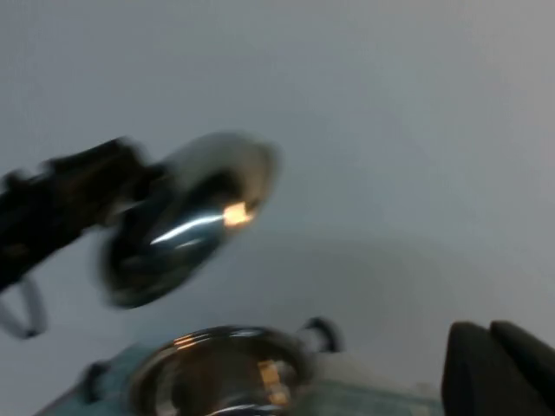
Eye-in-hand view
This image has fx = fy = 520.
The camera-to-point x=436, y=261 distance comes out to 64.6 cm.
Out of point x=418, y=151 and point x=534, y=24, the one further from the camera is point x=418, y=151.
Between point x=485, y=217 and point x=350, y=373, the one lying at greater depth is point x=350, y=373.
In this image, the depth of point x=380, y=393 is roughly 74.1 cm.
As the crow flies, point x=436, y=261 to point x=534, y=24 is 28.0 cm.
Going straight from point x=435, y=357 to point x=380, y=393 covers 9.8 cm.
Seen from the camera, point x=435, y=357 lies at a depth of 69.9 cm.
